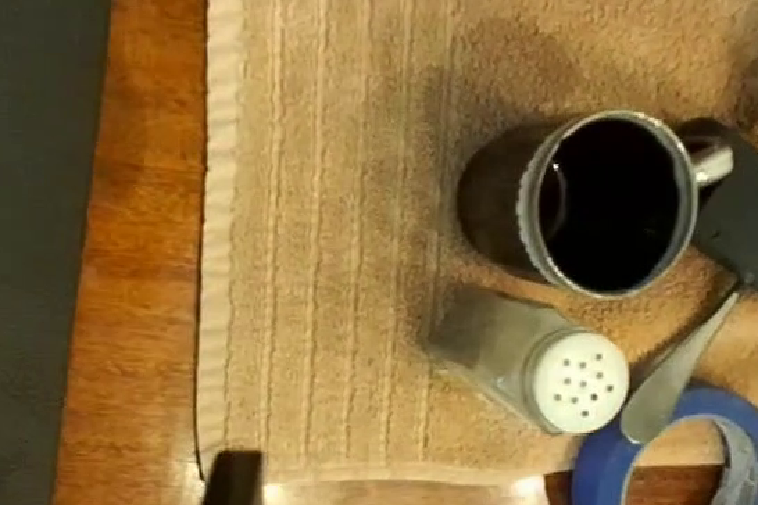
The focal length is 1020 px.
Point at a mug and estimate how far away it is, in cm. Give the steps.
Position in the image: (576, 189)
Opposite edges: (473, 155), (691, 235)
Apparent span = sqrt((691 - 473)**2 + (235 - 155)**2) = 232 px
True span ~ 9.8 cm
Distance from the camera = focal length * true span / apparent span = 1020 * 9.8 / 232 = 43.1 cm
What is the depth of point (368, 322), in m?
0.465
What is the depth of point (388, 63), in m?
0.445
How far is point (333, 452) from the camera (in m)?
0.474
